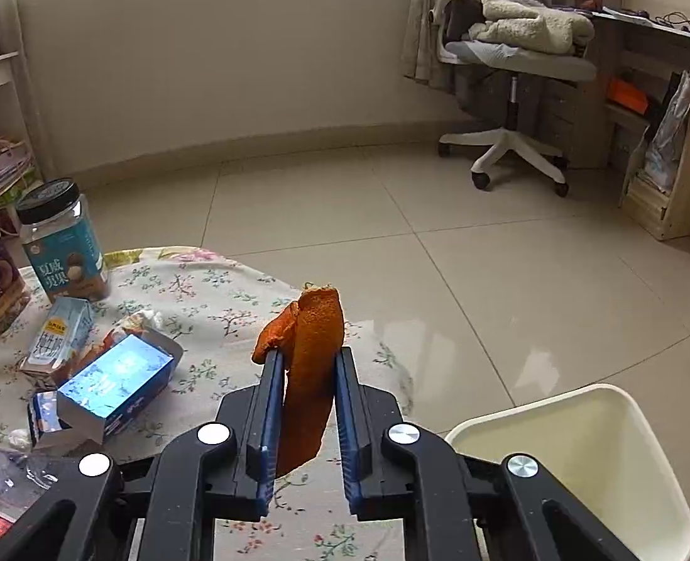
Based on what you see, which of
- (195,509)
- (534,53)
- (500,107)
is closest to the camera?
(195,509)

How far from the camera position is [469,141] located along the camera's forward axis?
4.725 ft

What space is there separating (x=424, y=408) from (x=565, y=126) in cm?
143.4

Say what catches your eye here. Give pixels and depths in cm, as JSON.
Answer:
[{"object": "bin", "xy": [593, 458], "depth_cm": 33.2}]

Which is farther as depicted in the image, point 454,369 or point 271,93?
point 271,93

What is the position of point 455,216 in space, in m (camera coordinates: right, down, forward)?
(0.336, -0.191, 1.127)

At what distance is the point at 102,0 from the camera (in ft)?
3.291

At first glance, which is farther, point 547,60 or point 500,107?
point 500,107

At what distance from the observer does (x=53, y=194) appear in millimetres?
366

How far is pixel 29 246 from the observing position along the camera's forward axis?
357mm

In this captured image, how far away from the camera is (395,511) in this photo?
68 millimetres

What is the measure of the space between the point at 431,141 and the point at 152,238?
1.250 metres

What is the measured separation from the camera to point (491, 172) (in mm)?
1390

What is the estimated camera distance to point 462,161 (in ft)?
4.803

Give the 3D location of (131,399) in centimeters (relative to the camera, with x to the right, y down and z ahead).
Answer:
(-17.7, 10.3, 28.0)

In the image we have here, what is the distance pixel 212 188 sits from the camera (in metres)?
1.361

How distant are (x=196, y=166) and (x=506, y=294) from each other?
134.7 cm

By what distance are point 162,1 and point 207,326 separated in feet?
4.702
